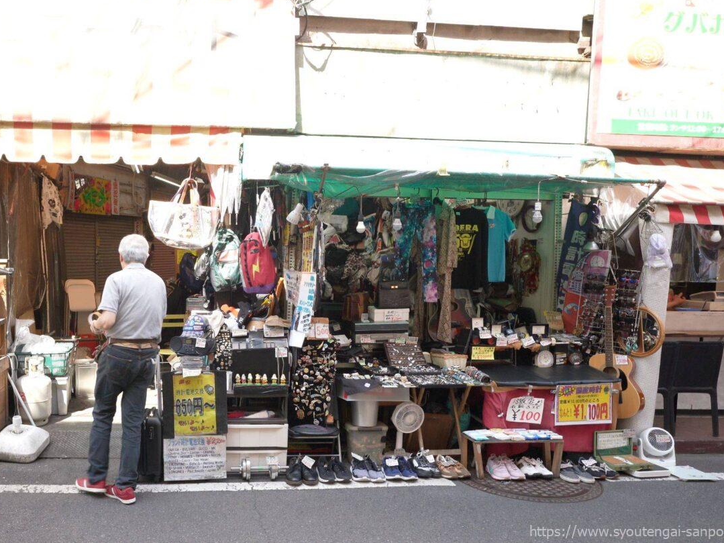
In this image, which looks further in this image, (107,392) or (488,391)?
(488,391)

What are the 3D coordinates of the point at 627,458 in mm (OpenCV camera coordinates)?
(2904, 2052, 6647)

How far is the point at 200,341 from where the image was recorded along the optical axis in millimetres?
5723

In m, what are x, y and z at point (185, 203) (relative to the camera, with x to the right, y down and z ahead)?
(-2.31, -0.89, 7.80)

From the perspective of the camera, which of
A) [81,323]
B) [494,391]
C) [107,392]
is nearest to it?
[107,392]

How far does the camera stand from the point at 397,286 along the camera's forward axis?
6.99 meters

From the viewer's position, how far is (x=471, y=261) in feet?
24.8

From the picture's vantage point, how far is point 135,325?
5.01m

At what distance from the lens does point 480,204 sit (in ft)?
26.9

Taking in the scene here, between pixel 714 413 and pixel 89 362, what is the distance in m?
7.85

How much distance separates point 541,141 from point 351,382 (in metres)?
3.72

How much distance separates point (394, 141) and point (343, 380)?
275cm

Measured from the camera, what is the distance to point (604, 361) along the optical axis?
7.12 m

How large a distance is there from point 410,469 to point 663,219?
3.94 metres

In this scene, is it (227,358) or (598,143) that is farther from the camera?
(598,143)

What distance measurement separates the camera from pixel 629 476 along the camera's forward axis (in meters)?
6.36

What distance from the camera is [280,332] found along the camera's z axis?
6.26 metres

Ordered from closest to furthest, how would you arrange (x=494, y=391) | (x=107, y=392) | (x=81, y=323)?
(x=107, y=392)
(x=494, y=391)
(x=81, y=323)

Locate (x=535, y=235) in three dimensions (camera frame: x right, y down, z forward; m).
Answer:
(2.40, -0.50, 8.35)

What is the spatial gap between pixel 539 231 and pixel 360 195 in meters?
2.87

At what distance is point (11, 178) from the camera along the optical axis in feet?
23.8

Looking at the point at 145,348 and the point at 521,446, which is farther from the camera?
the point at 521,446

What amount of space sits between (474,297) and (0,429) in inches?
228
